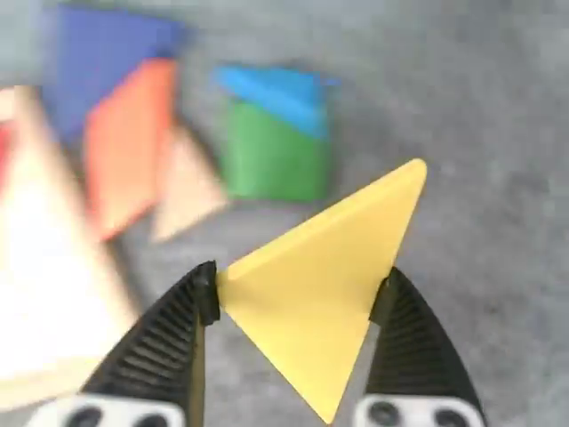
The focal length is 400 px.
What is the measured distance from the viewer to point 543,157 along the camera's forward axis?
5.95 inches

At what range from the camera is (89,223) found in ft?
0.502

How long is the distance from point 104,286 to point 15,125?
0.218 feet

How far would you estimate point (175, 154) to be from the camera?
145 millimetres

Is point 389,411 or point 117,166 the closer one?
point 389,411

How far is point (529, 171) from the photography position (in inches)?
6.01

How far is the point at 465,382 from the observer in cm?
8.1

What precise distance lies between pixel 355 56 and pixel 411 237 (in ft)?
0.235

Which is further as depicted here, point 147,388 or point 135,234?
point 135,234

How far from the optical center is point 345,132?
0.489ft

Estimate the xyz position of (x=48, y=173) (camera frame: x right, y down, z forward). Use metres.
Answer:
(-0.089, -0.015, 0.146)

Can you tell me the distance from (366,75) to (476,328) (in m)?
0.114

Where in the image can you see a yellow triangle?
(320, 302)

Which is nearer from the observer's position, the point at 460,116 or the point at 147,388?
the point at 147,388

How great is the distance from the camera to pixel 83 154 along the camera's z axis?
0.152m

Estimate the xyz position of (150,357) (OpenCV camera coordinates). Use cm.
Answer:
(-3.0, 3.0, 8.6)

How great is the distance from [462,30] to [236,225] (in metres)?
0.108

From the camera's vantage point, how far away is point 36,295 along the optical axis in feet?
0.531
